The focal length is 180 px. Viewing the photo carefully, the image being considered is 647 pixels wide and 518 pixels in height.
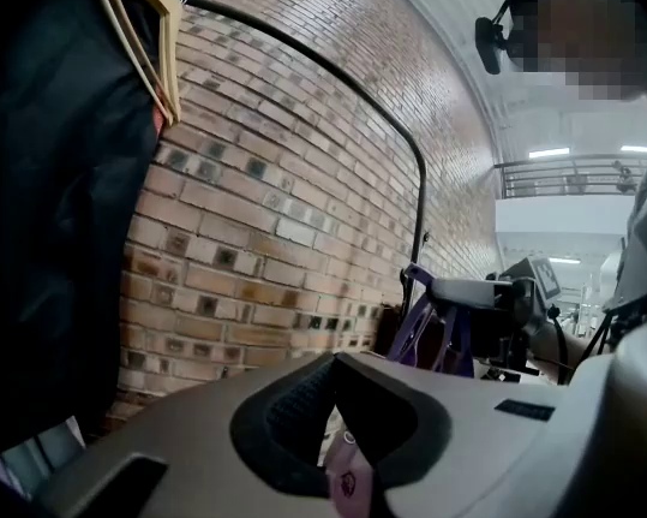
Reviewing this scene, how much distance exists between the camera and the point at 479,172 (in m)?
1.782

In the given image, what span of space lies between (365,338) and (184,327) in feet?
2.075

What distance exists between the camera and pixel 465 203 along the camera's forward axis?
1.353 meters

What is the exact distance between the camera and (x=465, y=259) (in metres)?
1.387

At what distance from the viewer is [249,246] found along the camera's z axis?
45.3cm

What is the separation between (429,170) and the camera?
937 mm

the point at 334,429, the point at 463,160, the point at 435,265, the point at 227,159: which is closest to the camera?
the point at 227,159

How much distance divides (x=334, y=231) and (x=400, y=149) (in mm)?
594

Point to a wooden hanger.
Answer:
[150,41]

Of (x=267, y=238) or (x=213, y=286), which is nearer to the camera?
(x=213, y=286)

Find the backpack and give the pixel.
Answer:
(349, 484)

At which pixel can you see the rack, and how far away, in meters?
(421,185), 0.484 meters

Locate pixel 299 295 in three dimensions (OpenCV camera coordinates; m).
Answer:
(-0.073, 0.108, 0.536)

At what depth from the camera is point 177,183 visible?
351 mm

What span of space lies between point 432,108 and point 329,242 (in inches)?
56.08

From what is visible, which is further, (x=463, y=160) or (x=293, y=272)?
(x=463, y=160)

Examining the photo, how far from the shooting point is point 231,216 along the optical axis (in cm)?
42.5

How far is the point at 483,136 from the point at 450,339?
4.087 meters

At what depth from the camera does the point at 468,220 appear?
1422 mm

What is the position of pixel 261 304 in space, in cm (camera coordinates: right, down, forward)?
(-17.1, 12.4, 47.6)
